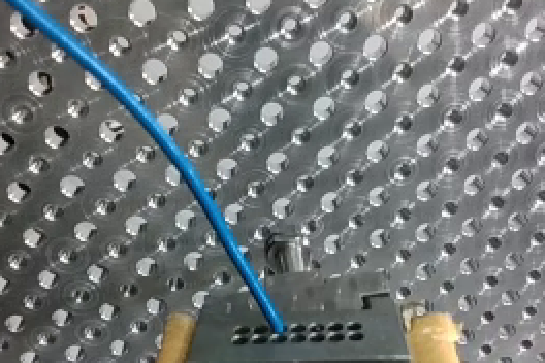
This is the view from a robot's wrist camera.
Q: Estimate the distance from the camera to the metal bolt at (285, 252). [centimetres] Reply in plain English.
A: In camera coordinates, the metal bolt at (285, 252) has a depth of 25.9 cm.
